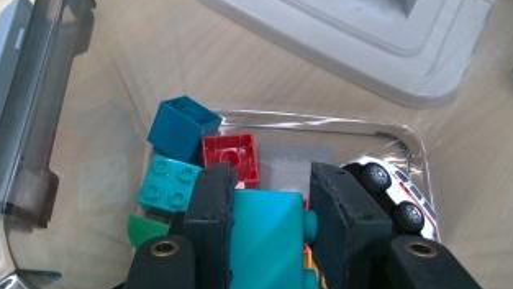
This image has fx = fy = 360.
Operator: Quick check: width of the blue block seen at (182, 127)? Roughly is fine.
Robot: About 3 centimetres
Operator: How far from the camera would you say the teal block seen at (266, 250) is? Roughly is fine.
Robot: About 9 centimetres
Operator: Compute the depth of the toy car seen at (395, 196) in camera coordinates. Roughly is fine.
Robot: About 20 centimetres
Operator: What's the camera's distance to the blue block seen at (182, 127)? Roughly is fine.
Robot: About 22 centimetres
